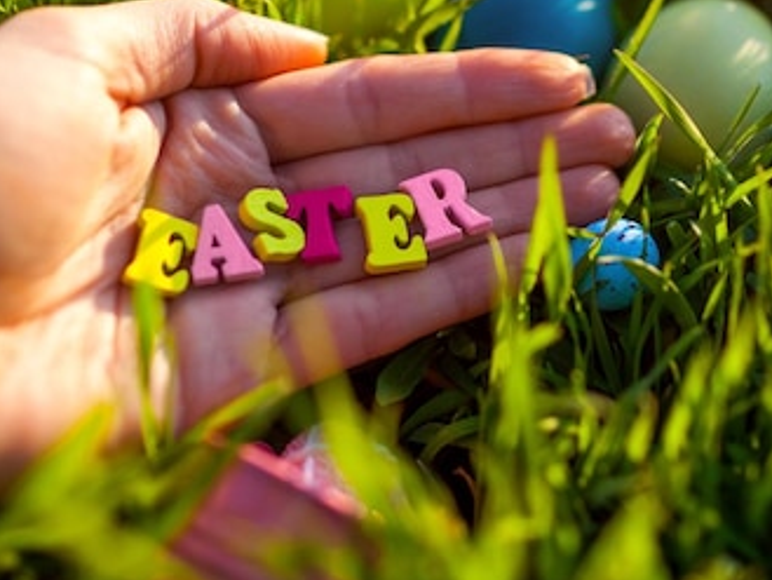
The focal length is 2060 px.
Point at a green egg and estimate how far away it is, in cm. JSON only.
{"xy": [709, 71], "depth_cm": 53.0}
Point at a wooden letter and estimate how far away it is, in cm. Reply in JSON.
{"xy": [444, 207], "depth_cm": 50.2}
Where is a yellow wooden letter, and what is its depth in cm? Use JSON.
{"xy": [163, 252], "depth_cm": 47.8}
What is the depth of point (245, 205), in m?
0.495
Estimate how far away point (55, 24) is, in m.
0.466
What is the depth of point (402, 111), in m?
0.513
